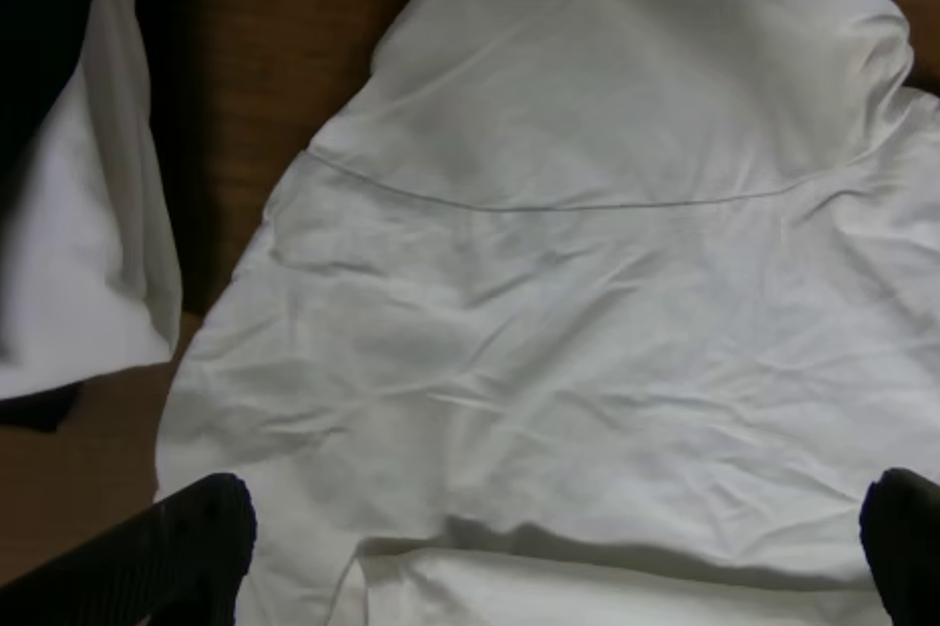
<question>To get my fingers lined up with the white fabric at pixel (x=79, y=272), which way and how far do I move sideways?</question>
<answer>left: 5.0in</answer>
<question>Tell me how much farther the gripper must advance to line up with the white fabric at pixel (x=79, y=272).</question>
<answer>3.2in</answer>
